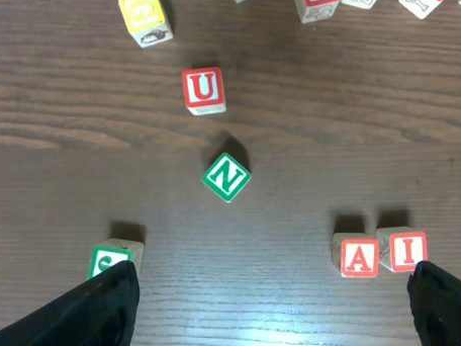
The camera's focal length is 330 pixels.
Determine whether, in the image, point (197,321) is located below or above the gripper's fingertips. In the image, point (197,321) is below the gripper's fingertips.
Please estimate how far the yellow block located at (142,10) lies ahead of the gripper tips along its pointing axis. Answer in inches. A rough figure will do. Close to 8 inches.
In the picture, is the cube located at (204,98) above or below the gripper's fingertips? The cube located at (204,98) appears above the gripper's fingertips in the picture.
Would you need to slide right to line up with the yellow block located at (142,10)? no
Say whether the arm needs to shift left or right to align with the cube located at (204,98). Left for the cube located at (204,98).
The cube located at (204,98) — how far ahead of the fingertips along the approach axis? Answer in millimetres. Roughly 183 millimetres.
